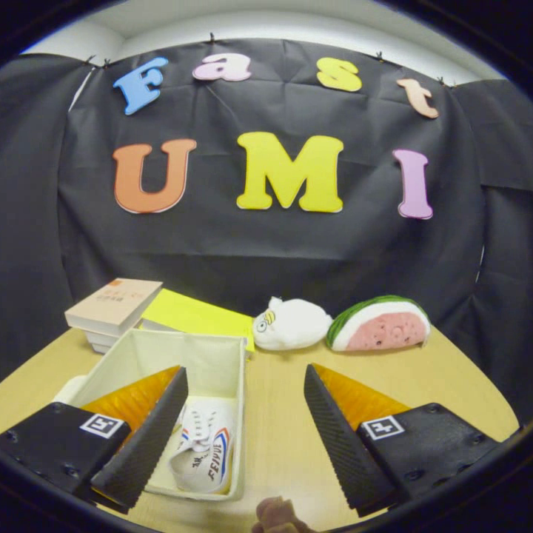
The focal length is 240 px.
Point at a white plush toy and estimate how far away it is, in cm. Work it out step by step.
Location: (290, 323)
Edge pixels: (252, 323), (331, 323)
Size in pixels = 331 - 252 = 79 px
Actual size ≈ 18.6 cm
Depth = focal length × actual size / size in pixels = 240 × 18.6 / 79 = 56.5 cm
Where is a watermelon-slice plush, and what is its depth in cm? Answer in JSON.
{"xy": [380, 323], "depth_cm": 48.7}
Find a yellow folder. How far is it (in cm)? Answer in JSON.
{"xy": [196, 315], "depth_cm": 53.7}
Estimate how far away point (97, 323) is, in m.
0.40
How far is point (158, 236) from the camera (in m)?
0.77
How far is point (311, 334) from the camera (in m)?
0.52
